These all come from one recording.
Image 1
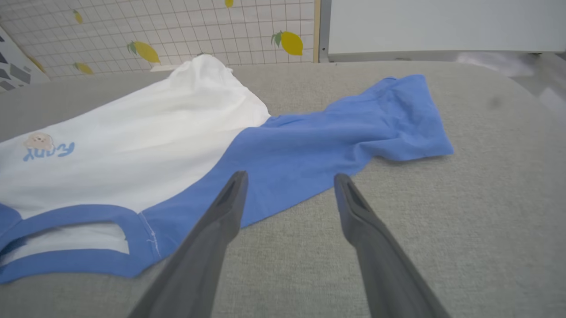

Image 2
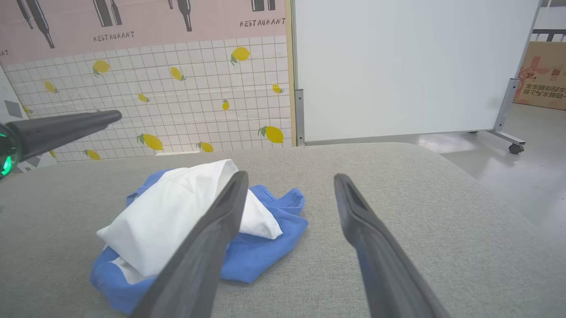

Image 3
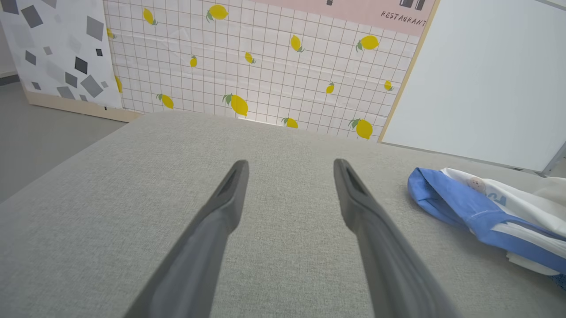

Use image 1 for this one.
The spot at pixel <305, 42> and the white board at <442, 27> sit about 61.6 cm from each other.
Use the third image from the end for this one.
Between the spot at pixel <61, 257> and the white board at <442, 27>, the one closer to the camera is the spot at pixel <61, 257>.
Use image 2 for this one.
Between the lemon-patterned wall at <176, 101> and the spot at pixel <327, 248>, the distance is 93.7 cm.
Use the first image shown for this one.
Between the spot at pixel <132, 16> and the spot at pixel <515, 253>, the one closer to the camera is the spot at pixel <515, 253>.
